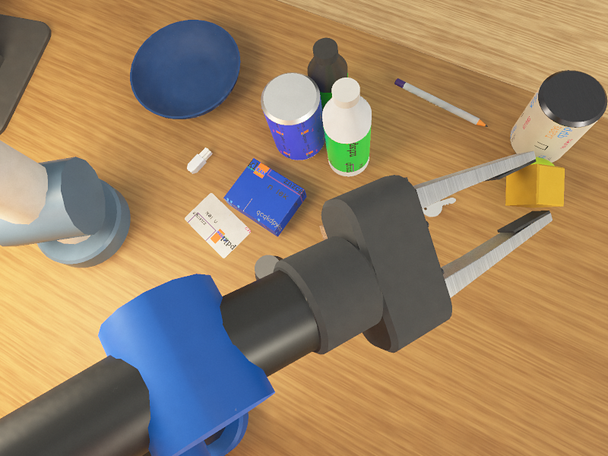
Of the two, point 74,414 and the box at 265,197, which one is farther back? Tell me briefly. I think the box at 265,197.
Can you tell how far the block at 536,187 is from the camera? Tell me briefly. I'd estimate 35 centimeters.
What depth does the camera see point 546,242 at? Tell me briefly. About 58 centimeters.
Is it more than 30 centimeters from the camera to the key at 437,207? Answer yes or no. Yes
